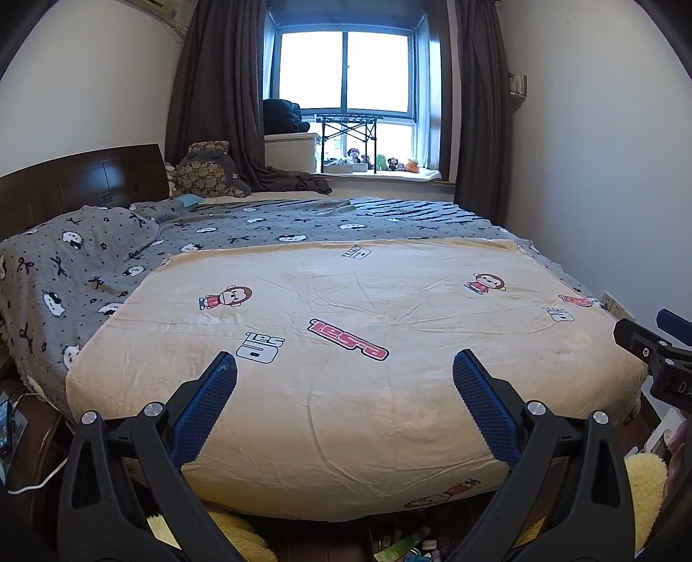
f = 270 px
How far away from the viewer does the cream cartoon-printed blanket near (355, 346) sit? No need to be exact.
about 0.40 m
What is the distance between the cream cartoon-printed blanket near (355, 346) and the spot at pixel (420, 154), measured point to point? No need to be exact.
about 2.36 m
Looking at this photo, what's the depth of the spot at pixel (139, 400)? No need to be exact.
about 0.26 m
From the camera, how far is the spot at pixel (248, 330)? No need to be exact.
about 0.42 m
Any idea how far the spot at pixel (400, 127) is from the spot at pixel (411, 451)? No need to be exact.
about 2.75 m
